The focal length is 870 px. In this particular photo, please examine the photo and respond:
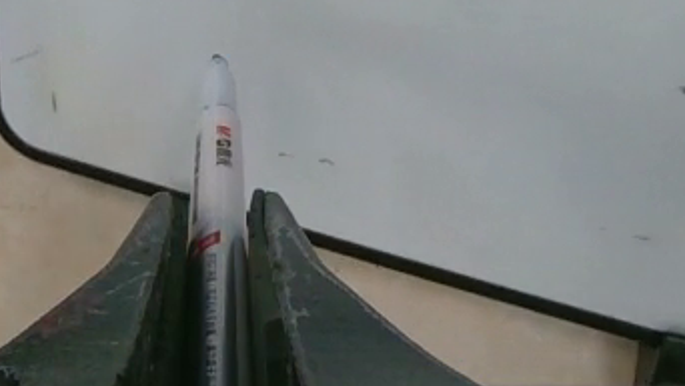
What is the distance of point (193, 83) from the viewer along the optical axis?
0.264m

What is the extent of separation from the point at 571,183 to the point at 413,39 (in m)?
0.062

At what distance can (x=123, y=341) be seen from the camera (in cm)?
8.5

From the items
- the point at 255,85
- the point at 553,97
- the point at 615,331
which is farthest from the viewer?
the point at 615,331

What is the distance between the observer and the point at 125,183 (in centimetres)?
29.7

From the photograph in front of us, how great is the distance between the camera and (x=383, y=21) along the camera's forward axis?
0.786 ft

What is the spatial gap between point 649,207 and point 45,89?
188 millimetres

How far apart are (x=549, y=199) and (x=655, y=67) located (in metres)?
0.053

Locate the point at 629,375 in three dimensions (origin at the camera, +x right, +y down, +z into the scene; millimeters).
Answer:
(92, 58, 299)

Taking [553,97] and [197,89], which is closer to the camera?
[553,97]

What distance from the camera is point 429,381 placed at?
79 mm

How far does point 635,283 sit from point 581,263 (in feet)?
0.052

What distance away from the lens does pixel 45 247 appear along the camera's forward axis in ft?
1.021

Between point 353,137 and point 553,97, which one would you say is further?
point 353,137

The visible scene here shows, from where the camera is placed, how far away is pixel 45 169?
12.64 inches

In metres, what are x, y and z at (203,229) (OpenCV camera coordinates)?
(-0.023, 0.006, 0.141)

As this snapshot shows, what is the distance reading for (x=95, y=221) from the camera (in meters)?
0.315

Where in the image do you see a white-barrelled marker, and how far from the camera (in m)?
[217,147], 0.171 m
